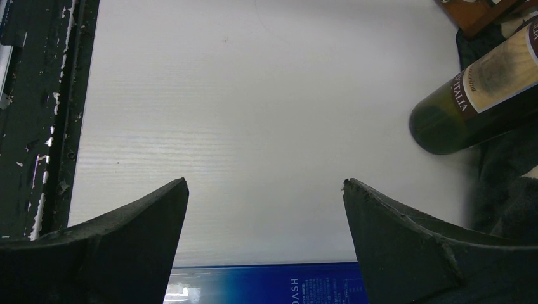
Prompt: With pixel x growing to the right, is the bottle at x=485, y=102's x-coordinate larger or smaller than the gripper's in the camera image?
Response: Larger.

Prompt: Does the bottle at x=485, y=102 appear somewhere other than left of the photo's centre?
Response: Yes.

